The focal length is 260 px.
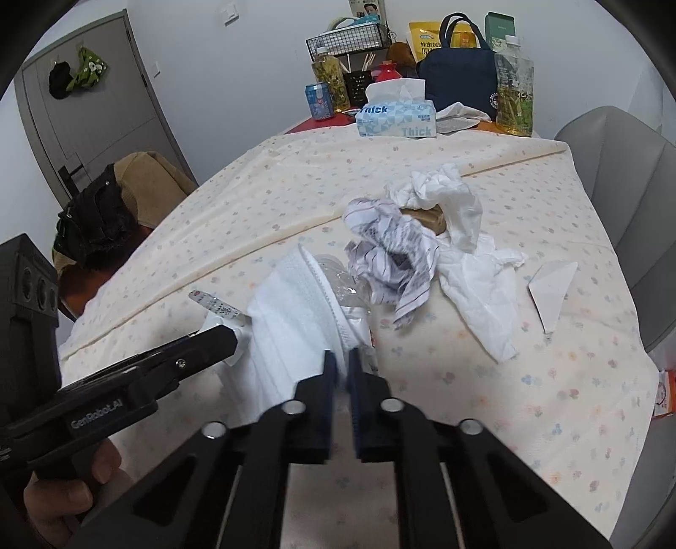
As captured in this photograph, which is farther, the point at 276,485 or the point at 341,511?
the point at 341,511

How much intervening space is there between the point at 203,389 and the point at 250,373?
0.059m

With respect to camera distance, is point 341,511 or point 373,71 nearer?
point 341,511

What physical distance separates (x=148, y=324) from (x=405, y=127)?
18.26 inches

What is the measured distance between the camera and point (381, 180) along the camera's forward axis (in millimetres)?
289

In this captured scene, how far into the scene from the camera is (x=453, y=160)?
28.9cm

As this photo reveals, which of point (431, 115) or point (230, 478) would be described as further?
point (431, 115)

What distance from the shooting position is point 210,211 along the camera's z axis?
324mm

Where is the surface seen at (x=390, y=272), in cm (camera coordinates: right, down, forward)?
(3.0, -1.0, 14.7)

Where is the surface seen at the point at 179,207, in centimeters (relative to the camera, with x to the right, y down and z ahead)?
(-30.1, -15.7, 40.9)

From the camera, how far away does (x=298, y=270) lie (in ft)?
0.474

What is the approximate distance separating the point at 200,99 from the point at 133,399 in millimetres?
1572

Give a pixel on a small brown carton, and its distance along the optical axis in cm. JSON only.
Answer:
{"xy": [427, 215], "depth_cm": 19.6}

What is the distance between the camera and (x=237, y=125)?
1075mm

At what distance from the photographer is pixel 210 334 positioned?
0.423 ft

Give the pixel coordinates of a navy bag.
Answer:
[456,71]

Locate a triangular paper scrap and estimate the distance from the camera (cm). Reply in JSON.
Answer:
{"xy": [551, 291], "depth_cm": 15.1}

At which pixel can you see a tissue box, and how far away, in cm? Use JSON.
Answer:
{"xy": [395, 115], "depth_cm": 35.1}

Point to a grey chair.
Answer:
(625,178)

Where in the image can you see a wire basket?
(347, 40)

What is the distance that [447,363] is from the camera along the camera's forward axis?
14.6cm

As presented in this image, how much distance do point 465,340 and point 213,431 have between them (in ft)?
0.492

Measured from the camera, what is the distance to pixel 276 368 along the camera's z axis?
132mm
